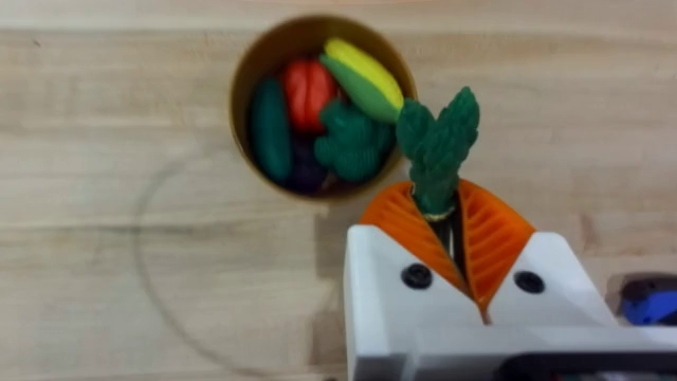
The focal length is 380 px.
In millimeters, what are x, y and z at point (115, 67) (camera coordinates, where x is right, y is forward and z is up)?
(-206, 362, 119)

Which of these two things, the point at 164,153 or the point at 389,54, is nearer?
the point at 389,54

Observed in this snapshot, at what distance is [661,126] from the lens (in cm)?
40.2

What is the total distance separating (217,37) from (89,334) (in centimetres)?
30.2

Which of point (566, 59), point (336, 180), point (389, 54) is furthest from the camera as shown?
point (566, 59)

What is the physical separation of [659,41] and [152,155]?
528 millimetres

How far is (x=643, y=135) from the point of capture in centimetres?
40.0

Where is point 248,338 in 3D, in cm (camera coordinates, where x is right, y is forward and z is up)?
(-8.3, 36.5, -13.6)

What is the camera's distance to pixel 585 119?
0.395 m

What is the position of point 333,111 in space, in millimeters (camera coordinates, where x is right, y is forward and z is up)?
(-1, 297, 64)

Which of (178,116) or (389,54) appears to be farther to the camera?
(178,116)

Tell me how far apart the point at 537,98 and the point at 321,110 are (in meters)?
0.237

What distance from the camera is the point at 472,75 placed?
15.25 inches

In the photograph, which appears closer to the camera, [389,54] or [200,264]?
[389,54]

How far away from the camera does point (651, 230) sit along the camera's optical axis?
0.396 metres

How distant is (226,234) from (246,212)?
0.093ft

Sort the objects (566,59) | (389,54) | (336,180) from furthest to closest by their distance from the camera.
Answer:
(566,59) → (336,180) → (389,54)

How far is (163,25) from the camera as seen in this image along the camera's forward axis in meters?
0.366

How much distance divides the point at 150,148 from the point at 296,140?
0.148 meters

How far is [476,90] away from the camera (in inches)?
15.25

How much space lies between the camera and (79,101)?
14.13 inches

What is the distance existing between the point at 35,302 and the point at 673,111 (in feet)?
2.157

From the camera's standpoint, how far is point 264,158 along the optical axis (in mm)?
292
